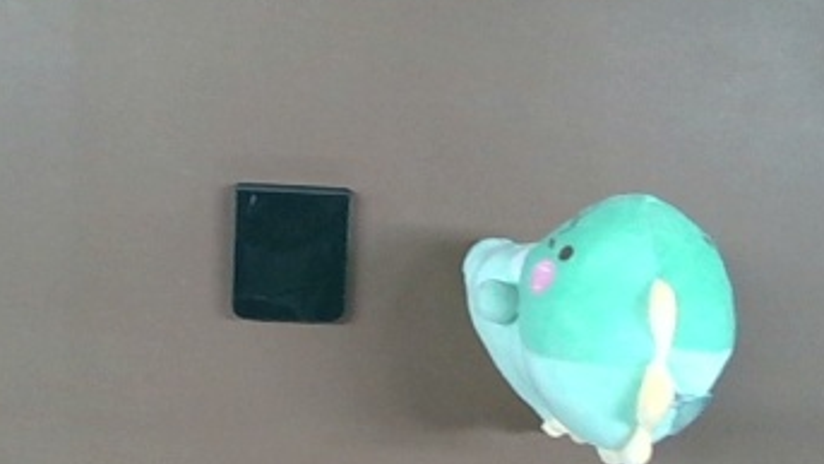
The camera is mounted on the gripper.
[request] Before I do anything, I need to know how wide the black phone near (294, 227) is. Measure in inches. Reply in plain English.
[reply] The breadth of the black phone near (294, 227) is about 2.8 inches.
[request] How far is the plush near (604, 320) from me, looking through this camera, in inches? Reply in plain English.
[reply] Seen from the camera, the plush near (604, 320) lies at a depth of 16.8 inches.
